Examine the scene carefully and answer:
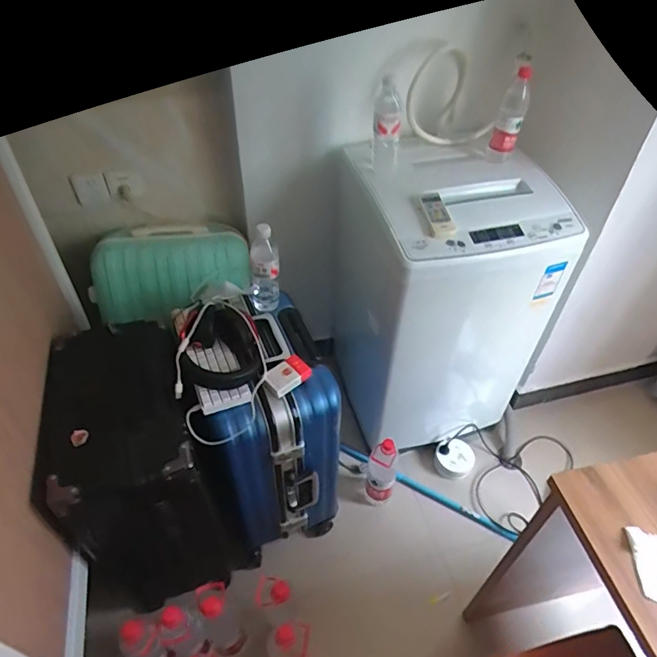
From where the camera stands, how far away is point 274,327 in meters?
1.24

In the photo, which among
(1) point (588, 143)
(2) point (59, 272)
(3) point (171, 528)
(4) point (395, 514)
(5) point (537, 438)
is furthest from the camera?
(5) point (537, 438)

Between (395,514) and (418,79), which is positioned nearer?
(418,79)

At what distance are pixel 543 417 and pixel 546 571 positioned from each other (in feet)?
2.33

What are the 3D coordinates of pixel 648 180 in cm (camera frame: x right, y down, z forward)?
(78.6, -36.4, 120.5)

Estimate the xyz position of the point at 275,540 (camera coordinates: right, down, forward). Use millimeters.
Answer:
(-159, 633, 1467)

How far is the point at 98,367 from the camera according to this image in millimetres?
1155

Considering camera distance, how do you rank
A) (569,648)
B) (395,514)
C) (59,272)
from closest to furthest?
(569,648) → (59,272) → (395,514)

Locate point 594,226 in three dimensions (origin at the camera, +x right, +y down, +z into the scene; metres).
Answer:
(0.692, -0.266, 1.277)

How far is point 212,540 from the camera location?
1.15 meters

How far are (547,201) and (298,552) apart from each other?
3.981 feet

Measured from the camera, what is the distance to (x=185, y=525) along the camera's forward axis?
1075 mm

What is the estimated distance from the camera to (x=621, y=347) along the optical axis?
68.62 inches

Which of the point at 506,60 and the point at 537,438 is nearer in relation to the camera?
the point at 506,60

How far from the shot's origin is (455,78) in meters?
1.38

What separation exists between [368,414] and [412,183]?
74.9cm

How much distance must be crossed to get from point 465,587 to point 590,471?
0.75 m

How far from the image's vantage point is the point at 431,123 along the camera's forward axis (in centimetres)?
134.7

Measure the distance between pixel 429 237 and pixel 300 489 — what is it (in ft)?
2.26

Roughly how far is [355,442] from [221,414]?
80.4cm

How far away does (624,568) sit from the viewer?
2.367ft

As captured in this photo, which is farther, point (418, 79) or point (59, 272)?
point (59, 272)

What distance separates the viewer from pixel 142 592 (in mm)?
1300
